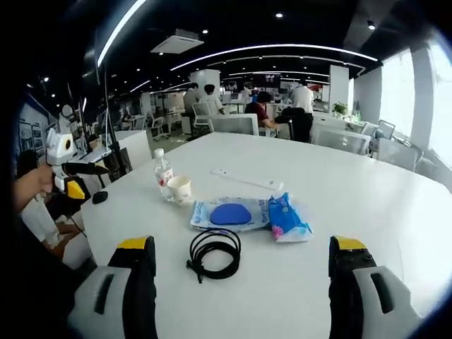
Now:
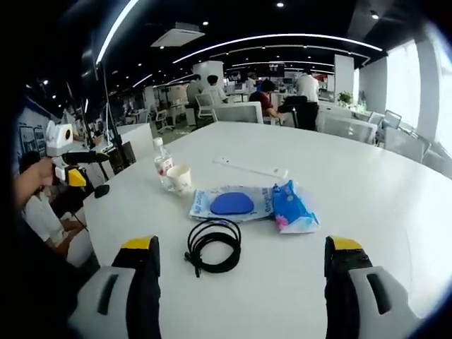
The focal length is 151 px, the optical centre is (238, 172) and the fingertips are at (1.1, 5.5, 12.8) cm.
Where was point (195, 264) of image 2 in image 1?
[197, 271]
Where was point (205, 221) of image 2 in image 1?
[205, 231]
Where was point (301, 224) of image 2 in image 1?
[295, 233]
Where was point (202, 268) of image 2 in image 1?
[204, 274]
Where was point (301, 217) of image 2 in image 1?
[295, 227]
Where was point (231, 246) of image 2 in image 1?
[231, 254]
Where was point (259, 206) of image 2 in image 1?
[256, 217]
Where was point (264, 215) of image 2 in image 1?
[261, 225]
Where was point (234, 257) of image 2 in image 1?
[234, 264]
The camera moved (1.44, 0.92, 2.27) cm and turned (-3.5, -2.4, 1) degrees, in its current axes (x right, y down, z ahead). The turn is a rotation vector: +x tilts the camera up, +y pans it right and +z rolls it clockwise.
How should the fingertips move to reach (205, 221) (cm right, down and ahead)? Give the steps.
In image 1: (205, 231)
Lens distortion: small
Without the rotation = (205, 231) rotated by (3.5, 2.4, -1) degrees = (213, 221)
Parallax in x = 213 - 205 = 8 px, too small to triangulate
Estimated depth: about 32.8 cm
Right of the camera: about -7.6 cm
Down from the camera: about 11.2 cm
From the fingertips = (right, down, depth) - fingertips = (-7.6, 11.2, 32.8) - (1.1, 5.5, 12.8) = (-8.7, 5.7, 20.0) cm
Between the fingers? no
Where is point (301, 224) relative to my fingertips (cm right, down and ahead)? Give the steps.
In image 1: (295, 233)
Lens distortion: too large to triangulate
Estimated depth: about 28.5 cm
Right of the camera: about 13.3 cm
Down from the camera: about 10.9 cm
From the fingertips = (right, down, depth) - fingertips = (13.3, 10.9, 28.5) - (1.1, 5.5, 12.8) = (12.2, 5.4, 15.7) cm
Between the fingers? no
